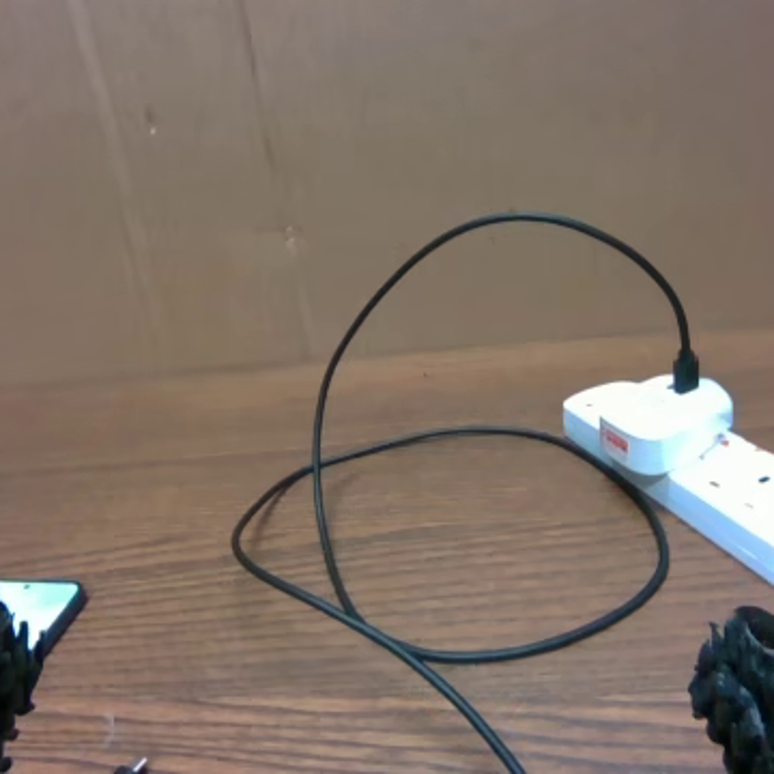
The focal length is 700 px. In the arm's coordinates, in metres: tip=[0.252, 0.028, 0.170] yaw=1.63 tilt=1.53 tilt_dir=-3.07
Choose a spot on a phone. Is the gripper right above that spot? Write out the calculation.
Phone: pixel (48, 603)
Where the gripper would land: below the image
Offset right in the image ~ -0.216 m
Offset up in the image ~ 0.217 m
Image right, in the arm's axes = (cos(yaw), sin(yaw)) = (cos(1.63), sin(1.63)) = (-0.059, 0.998)
Image up, in the arm's axes = (-sin(yaw), cos(yaw)) = (-0.998, -0.059)
Move = offset right * image right + offset up * image up = -0.216 * (-0.059, 0.998) + 0.217 * (-0.998, -0.059) = (-0.204, -0.228) m
Goal = tip + move = (0.252, 0.028) + (-0.204, -0.228) = (0.048, -0.200) m
Distance to move = sqrt((-0.204)**2 + (-0.228)**2) = 0.306 m
Lined up (within 0.02 m)? 0.306 >= 0.02, so no
